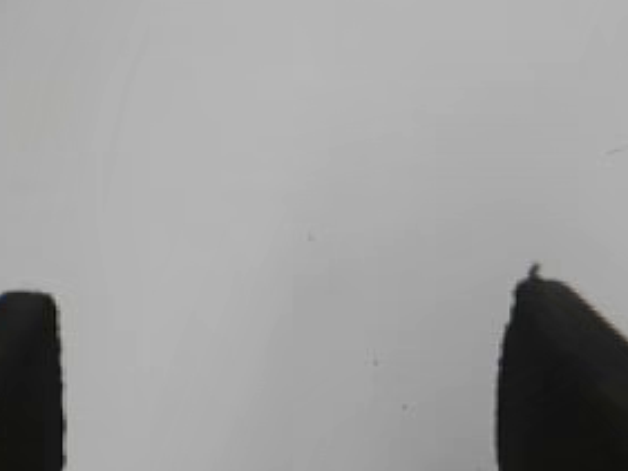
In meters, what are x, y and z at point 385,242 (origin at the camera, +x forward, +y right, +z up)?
(0.275, 0.018, -0.002)

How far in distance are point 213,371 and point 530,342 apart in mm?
160

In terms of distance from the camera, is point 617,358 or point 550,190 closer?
point 617,358

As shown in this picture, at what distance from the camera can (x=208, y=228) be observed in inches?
10.88

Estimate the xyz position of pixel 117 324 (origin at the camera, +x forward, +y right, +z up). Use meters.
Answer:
(0.265, -0.047, -0.021)

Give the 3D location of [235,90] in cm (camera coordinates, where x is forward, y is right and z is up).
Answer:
(29.4, -2.1, 3.9)

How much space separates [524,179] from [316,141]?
5.5 cm

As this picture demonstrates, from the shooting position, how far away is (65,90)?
0.964 ft

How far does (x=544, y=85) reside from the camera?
296 mm

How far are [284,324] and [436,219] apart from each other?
4.7 cm

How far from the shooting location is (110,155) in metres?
0.285

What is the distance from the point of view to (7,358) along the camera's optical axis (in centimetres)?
10.0

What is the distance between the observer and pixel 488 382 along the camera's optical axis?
259mm

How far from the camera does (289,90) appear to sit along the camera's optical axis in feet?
0.965

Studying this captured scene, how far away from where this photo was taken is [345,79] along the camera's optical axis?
296mm

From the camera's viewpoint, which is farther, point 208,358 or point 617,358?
point 208,358

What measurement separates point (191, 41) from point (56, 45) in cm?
3.7

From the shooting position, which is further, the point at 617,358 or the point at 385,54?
the point at 385,54

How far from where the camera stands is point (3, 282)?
0.274 metres

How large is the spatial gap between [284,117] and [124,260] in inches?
2.26
